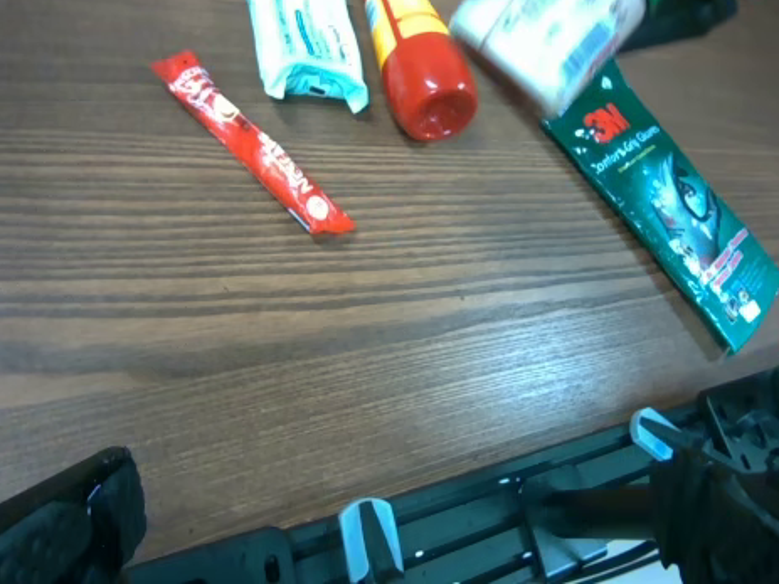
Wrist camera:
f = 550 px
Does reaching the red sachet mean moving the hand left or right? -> left
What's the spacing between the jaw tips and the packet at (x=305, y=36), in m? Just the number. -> 0.333
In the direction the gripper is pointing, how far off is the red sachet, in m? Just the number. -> 0.259
